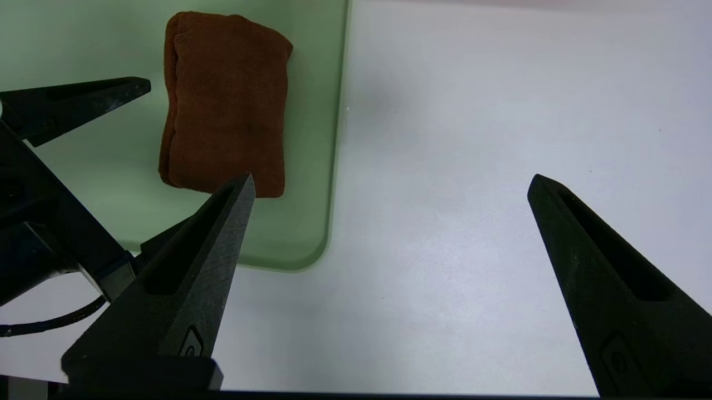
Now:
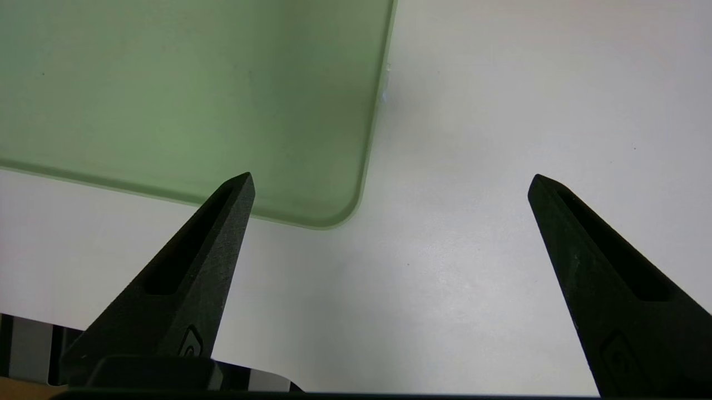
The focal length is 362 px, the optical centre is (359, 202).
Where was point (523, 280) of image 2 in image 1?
[495, 305]
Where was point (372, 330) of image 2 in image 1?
[353, 364]
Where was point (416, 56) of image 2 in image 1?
[372, 97]
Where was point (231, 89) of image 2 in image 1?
hidden
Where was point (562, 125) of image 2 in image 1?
[518, 153]
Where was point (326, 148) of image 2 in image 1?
[292, 192]
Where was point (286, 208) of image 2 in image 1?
[259, 253]
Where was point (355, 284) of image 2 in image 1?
[332, 321]
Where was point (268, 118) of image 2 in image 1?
hidden
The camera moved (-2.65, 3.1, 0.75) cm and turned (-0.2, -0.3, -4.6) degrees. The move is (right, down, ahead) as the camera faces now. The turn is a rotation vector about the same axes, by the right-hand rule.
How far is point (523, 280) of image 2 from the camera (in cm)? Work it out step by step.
Match in image 1: (495, 305)
Lens distortion: small
With the camera's turn undone = (495, 305) rotated by (0.2, 0.3, 4.6) degrees = (488, 314)
Shift in x = 488 - 523 = -35 px
Pixels from centre = 488 - 359 = 129 px
Depth = (focal length * move right - pixels from centre * move ahead) / shift = (362 * (-2.65) - 129 * 0.75) / (-35) = (-959.3 - 96.75) / (-35) = -1056.05 / (-35) = 30.2 cm
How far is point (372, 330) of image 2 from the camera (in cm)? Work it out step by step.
Match in image 1: (353, 364)
Lens distortion: small
With the camera's turn undone = (353, 364) rotated by (0.2, 0.3, 4.6) degrees = (342, 362)
Shift in y = 362 - 330 = 32 px
Pixels from centre = 362 - 202 = 160 px
Depth = (focal length * move down - pixels from centre * move ahead) / shift = (362 * 3.1 - 160 * 0.75) / 32 = (1122.2 - 120) / 32 = 1002.2 / 32 = 31.3 cm
